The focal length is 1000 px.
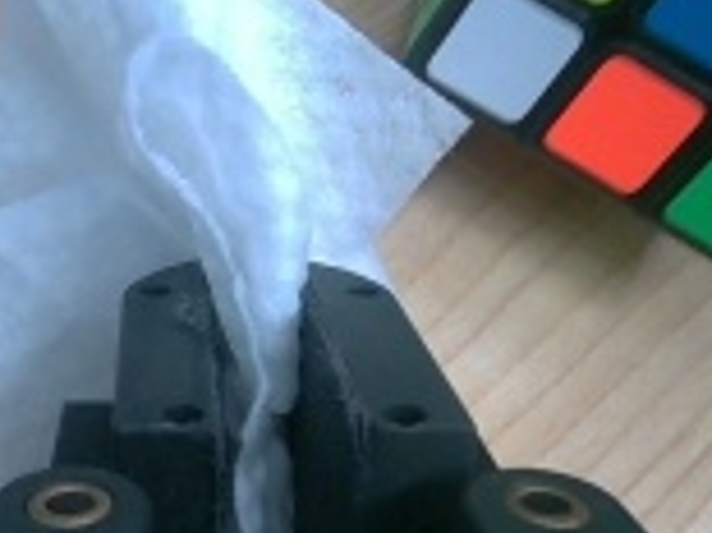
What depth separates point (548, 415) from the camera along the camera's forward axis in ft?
0.469

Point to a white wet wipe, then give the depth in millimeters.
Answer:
(172, 66), 87 millimeters

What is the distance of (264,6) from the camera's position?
9.4 centimetres

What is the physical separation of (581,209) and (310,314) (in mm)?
91

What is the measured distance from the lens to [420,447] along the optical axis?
0.227ft

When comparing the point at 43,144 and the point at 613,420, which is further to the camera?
the point at 613,420

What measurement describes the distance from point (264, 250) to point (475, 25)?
6.3 cm

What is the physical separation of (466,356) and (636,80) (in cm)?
4.1

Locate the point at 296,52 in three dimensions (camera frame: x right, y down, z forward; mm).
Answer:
(-6, -20, 95)

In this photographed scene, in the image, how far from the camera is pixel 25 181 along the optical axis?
0.096 m

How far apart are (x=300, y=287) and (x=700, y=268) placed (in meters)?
0.102

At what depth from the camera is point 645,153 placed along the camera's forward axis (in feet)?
0.469

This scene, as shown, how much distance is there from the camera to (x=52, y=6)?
9.4cm

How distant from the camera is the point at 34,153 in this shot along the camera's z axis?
9.6 centimetres

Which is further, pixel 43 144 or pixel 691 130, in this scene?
pixel 691 130

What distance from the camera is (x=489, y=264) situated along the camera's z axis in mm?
153

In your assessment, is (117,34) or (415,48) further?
(415,48)

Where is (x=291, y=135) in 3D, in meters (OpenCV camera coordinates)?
(-0.006, -0.012, 0.095)
